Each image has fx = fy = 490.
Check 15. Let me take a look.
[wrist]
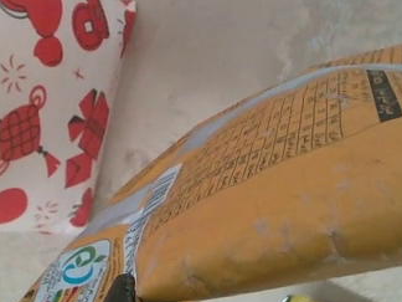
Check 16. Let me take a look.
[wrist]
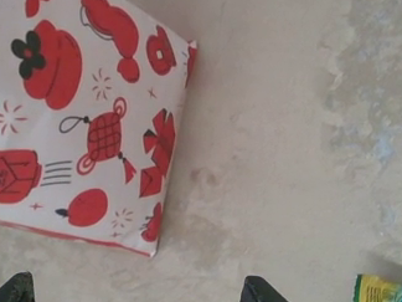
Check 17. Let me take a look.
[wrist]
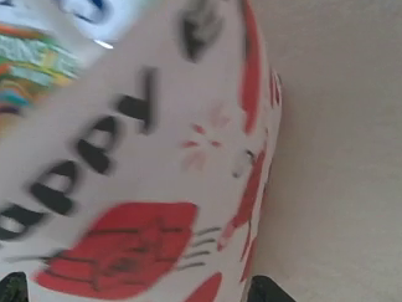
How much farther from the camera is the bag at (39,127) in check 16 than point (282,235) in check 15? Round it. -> 22 cm
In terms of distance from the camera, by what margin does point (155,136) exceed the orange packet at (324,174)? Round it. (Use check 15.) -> 30 cm
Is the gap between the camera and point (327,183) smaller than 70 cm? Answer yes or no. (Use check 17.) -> yes
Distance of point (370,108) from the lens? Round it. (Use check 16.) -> 36 cm
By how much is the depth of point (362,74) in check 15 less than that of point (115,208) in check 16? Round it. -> 27 cm
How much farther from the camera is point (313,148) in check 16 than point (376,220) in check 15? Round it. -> 30 cm
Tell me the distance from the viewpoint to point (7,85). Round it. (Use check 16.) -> 28 cm
